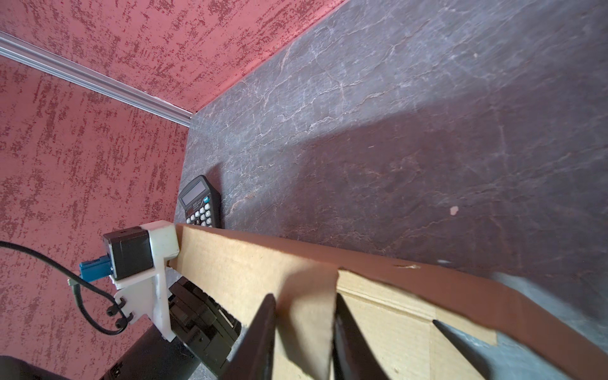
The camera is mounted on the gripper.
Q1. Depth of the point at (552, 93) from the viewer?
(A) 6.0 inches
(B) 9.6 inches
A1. (A) 6.0 inches

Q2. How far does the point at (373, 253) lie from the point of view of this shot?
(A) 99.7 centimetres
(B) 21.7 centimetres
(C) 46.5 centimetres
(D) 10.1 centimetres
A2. (B) 21.7 centimetres

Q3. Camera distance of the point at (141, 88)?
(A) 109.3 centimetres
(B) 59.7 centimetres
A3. (B) 59.7 centimetres

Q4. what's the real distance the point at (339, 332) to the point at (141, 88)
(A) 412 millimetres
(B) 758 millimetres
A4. (B) 758 millimetres

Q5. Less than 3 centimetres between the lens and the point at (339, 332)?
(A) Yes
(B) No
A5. (B) No

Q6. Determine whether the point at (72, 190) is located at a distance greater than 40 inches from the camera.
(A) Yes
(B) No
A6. (B) No

